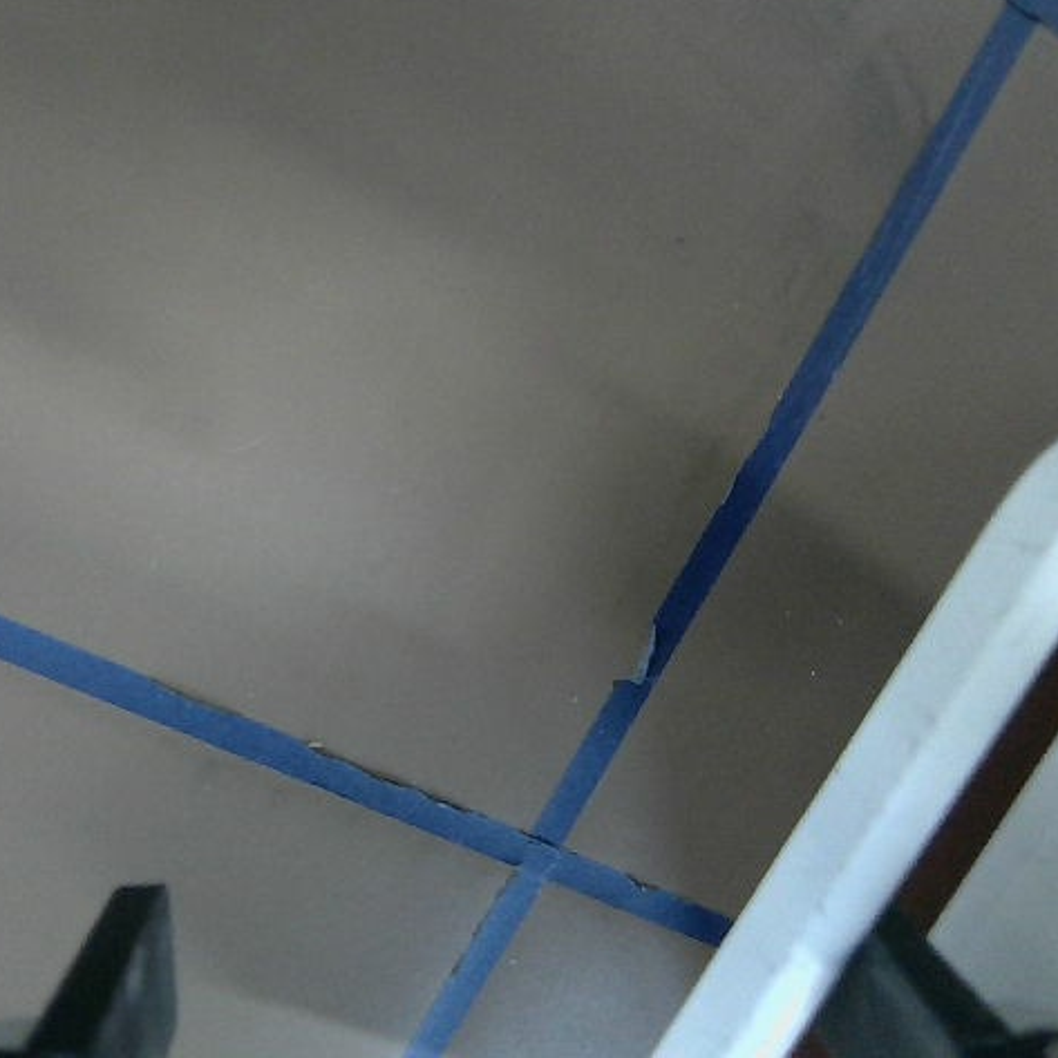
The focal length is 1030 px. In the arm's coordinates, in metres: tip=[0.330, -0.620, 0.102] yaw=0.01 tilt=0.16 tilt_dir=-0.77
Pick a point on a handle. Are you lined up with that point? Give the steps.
Handle: at (936, 748)
Spot straight below the gripper: (403, 670)
Offset right in the picture: about 0.061 m
Offset up in the picture: about 0.028 m (measured in the arm's xy plane; from this camera angle, the point appears below the landing spot)
Picture right, in the arm's axes = (cos(yaw), sin(yaw)) = (cos(0.01), sin(0.01)) = (1.000, 0.010)
Picture up, in the arm's axes = (-sin(yaw), cos(yaw)) = (-0.010, 1.000)
Move = offset right * picture right + offset up * picture up = 0.061 * (1.000, 0.010) + 0.028 * (-0.010, 1.000) = (0.061, 0.029) m
Target = tip + move = (0.330, -0.620) + (0.061, 0.029) = (0.391, -0.591) m
Distance to move = sqrt(0.061^2 + 0.029^2) = 0.068 m
Lined up (within 0.02 m)? 0.068 >= 0.02, so no
